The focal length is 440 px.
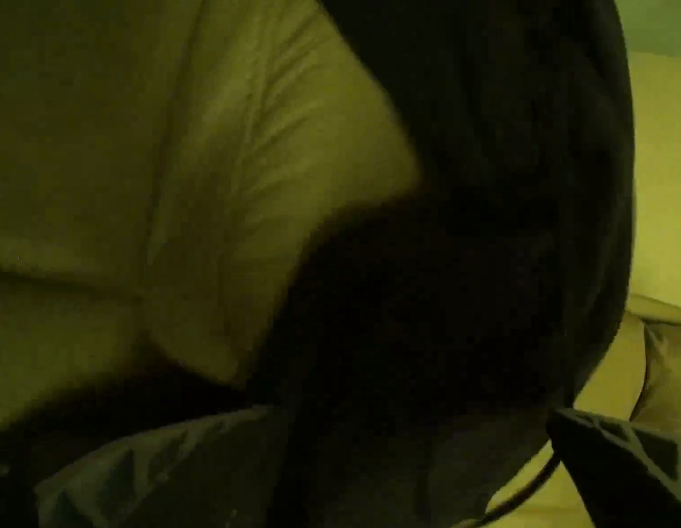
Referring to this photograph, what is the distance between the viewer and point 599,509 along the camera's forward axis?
75mm

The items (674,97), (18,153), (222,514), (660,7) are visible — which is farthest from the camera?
(674,97)

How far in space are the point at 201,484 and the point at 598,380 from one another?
52.0cm

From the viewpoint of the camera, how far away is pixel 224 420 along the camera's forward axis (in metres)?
0.100

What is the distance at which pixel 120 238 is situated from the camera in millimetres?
140

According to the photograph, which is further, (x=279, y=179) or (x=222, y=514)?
(x=279, y=179)

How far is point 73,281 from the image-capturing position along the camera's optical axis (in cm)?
13.8

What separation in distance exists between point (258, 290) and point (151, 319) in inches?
1.77

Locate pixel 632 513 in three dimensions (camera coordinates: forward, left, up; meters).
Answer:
(0.064, -0.051, -0.044)

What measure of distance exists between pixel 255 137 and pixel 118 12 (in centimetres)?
5.8

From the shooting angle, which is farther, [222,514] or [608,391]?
[608,391]

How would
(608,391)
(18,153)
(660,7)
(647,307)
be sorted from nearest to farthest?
(18,153)
(608,391)
(647,307)
(660,7)

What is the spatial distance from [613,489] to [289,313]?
0.309 feet

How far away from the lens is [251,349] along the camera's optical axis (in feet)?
0.435

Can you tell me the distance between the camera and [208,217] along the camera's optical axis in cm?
13.3

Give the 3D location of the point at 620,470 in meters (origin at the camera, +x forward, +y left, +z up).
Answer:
(0.070, -0.052, -0.039)

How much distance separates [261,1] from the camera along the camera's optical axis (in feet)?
0.433

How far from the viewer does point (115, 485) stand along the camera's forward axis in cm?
7.5

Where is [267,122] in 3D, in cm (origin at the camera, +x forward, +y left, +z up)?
(13.0, 2.1, 4.1)

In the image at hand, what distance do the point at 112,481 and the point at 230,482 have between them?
0.030 meters

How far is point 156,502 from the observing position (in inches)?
2.87

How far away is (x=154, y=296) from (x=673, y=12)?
1249mm

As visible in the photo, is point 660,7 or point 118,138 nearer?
point 118,138
